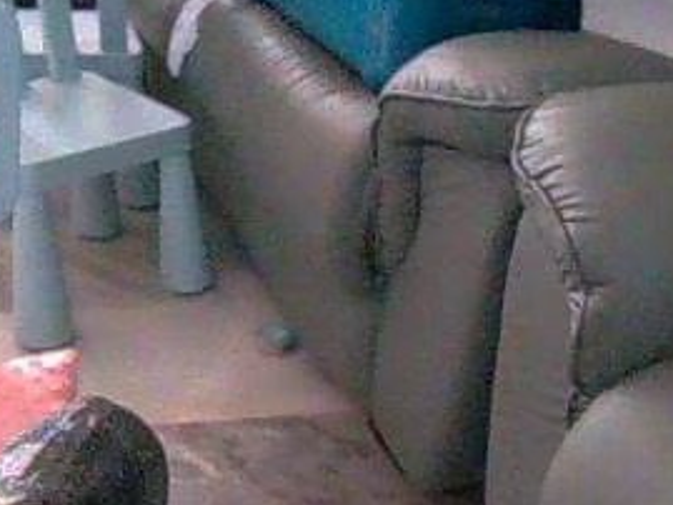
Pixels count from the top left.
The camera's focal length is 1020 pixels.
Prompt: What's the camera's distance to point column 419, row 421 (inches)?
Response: The depth is 46.4 in.

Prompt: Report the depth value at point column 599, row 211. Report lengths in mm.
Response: 771 mm from the camera.

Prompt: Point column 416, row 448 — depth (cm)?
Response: Roughly 119.8 cm.

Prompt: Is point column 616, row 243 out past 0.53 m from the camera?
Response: yes

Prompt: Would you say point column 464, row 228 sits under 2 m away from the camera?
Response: yes

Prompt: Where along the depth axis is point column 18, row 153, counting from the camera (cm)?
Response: Maybe 86.8 cm.

